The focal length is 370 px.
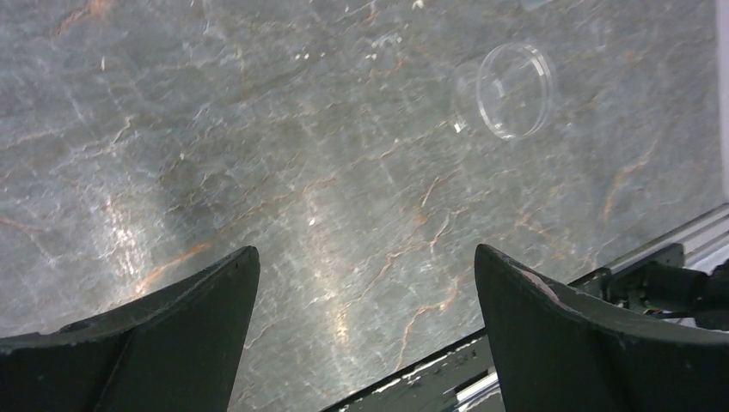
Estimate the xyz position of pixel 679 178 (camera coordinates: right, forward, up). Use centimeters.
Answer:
(47.6, 56.5, 4.5)

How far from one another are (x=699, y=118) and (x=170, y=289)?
77.0 cm

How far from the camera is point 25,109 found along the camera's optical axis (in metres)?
0.218

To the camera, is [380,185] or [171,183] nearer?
[171,183]

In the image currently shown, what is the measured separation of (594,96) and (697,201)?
31.3 cm

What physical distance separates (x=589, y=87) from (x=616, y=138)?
3.36 inches

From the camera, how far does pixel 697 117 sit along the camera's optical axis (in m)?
0.581

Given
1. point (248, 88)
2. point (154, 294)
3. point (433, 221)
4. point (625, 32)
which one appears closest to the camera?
point (154, 294)

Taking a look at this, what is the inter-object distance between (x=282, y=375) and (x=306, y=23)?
28.2 cm

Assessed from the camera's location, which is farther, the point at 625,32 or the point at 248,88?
the point at 625,32

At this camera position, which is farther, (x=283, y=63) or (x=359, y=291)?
(x=359, y=291)

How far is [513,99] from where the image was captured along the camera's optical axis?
0.396m

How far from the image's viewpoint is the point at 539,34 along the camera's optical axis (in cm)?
41.0

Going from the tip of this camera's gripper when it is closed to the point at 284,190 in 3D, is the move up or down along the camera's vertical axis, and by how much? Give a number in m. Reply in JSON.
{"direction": "up", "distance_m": 0.032}

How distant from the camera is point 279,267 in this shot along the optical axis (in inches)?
11.53

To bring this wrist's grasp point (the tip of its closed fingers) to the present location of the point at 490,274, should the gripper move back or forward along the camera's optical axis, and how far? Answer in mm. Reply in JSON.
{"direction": "back", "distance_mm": 21}

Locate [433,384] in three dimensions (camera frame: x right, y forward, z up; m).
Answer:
(0.063, 0.369, -0.177)

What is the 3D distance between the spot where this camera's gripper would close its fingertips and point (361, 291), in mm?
186

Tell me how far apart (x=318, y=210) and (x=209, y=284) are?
0.204 meters

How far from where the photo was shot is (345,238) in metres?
0.317

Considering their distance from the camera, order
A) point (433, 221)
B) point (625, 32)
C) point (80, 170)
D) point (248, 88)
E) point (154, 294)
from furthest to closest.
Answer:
point (625, 32)
point (433, 221)
point (248, 88)
point (80, 170)
point (154, 294)

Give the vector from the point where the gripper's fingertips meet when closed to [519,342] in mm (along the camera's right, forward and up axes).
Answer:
(44, -45, -20)

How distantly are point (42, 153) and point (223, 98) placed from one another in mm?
112

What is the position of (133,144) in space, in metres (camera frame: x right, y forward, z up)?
(-0.156, 0.243, 0.041)

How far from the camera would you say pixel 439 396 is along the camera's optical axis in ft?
1.224

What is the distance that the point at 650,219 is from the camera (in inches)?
21.06

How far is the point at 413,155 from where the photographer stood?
1.127ft
